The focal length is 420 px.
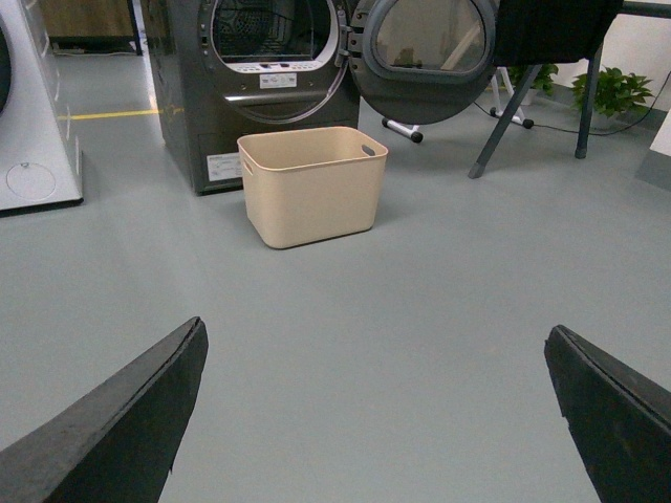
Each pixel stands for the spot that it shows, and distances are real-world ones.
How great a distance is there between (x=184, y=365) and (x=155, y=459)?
1.8 centimetres

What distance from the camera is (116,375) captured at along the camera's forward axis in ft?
0.257

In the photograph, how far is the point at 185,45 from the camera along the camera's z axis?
110.0 centimetres

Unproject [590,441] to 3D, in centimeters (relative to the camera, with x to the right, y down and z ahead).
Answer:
(5.2, 3.7, 8.4)

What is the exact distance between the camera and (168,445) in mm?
84

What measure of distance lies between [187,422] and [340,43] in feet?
4.465

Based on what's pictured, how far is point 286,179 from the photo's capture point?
1.041 meters

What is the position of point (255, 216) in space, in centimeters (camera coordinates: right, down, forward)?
(-22.0, -11.4, 115.8)

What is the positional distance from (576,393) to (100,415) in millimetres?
91

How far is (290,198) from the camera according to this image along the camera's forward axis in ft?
3.523

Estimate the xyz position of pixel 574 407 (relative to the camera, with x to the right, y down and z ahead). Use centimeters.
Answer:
(5.1, 3.2, 8.8)

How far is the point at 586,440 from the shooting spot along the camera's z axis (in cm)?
8.5

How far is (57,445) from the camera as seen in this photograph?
6.1 cm

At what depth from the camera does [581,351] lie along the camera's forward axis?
88mm

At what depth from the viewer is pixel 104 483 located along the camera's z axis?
0.065m
